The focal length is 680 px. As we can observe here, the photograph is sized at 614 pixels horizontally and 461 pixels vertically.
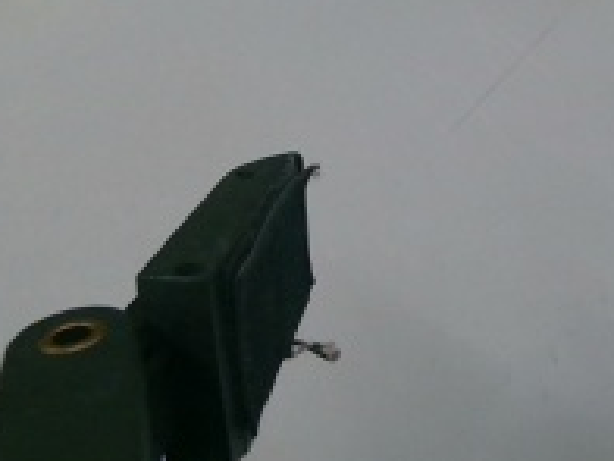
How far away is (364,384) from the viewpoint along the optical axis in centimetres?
17.4

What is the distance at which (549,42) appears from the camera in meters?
0.25

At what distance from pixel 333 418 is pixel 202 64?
179 millimetres

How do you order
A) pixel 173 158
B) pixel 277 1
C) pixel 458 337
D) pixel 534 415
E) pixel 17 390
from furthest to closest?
pixel 277 1
pixel 173 158
pixel 458 337
pixel 534 415
pixel 17 390

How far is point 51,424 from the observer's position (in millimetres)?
64

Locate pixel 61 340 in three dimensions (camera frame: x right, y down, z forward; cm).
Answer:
(-2.4, 1.1, 7.7)

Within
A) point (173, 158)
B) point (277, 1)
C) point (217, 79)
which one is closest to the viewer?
point (173, 158)

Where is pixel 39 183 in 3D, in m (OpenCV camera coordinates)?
(-0.093, -0.017, 0.265)

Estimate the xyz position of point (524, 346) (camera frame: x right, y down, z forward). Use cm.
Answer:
(5.5, 3.0, 16.8)

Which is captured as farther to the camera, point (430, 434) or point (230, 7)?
point (230, 7)

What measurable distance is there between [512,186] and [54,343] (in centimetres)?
15.9

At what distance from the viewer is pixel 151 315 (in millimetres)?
77

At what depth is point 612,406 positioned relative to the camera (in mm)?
151

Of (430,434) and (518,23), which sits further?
(518,23)

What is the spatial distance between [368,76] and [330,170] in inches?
2.09

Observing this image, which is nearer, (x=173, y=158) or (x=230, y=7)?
(x=173, y=158)

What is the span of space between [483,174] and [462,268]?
39 millimetres

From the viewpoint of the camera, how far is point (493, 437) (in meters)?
0.15

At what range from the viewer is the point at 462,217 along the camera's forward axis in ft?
0.66

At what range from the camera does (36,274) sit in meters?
0.23

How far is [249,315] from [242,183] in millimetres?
22

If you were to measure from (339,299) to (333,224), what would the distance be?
29 millimetres

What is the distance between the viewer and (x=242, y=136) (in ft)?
0.84
